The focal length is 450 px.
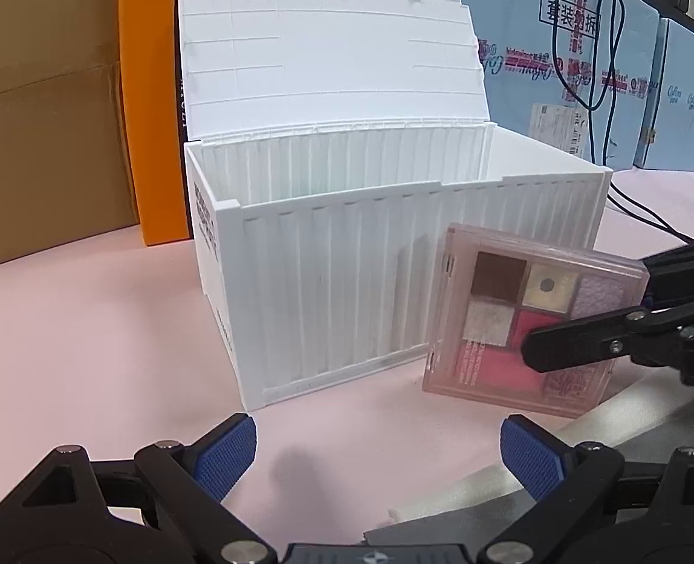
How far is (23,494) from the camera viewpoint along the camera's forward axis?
0.066m

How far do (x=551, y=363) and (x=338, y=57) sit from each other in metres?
0.212

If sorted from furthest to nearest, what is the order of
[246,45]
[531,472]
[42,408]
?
[246,45], [42,408], [531,472]

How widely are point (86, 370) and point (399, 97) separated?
9.70 inches

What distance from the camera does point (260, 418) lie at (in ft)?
0.623

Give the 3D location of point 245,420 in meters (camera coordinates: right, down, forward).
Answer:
(-0.033, 0.044, 0.138)

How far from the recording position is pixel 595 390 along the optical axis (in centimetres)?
17.7

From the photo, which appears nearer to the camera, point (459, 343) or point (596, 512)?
point (596, 512)

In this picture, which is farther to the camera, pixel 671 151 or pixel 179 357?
pixel 671 151

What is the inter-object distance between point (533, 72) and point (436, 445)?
1.374 ft

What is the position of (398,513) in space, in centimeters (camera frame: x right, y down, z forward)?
(1.7, 8.2, 14.6)

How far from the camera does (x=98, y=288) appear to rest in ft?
0.917

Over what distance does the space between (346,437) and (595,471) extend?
11.7cm

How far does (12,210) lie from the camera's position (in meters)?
0.295

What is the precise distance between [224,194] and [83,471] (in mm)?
192

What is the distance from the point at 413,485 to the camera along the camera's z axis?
16.1 centimetres

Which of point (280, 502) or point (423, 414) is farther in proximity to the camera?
point (423, 414)

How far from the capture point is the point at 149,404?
0.193m

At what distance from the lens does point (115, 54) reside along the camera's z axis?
0.276 metres

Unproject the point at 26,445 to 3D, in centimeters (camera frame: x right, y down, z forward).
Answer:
(-15.3, 7.3, 16.4)

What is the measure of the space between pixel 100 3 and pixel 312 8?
0.164 meters

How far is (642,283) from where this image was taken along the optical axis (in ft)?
0.495

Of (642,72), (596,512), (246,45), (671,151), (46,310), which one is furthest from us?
(671,151)
